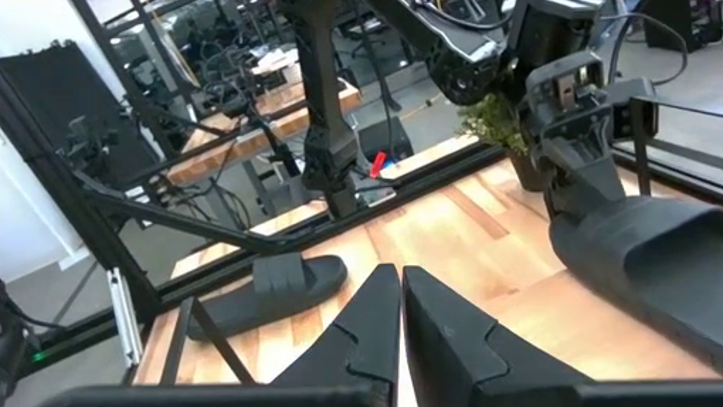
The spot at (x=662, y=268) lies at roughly 35.7 centimeters from the camera.
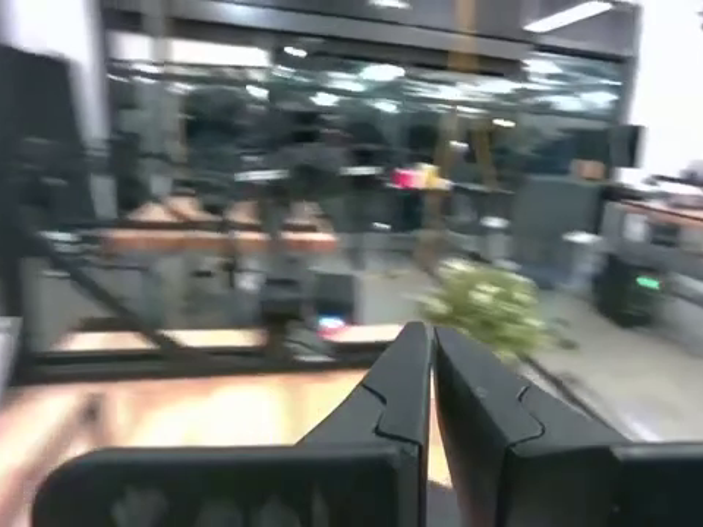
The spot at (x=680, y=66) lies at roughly 429.5 centimeters from the camera.
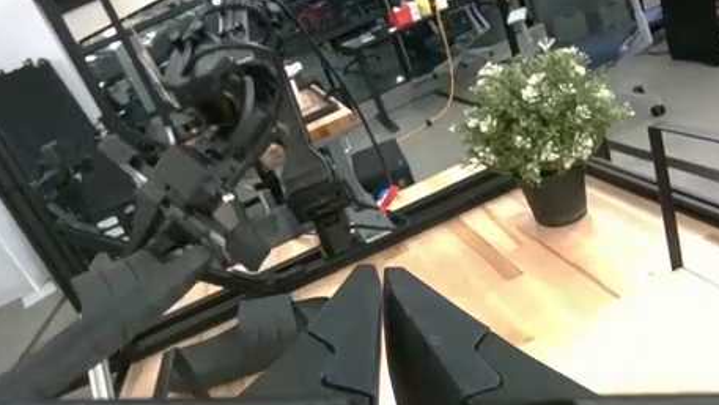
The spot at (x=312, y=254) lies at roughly 82.5 centimeters from the camera.
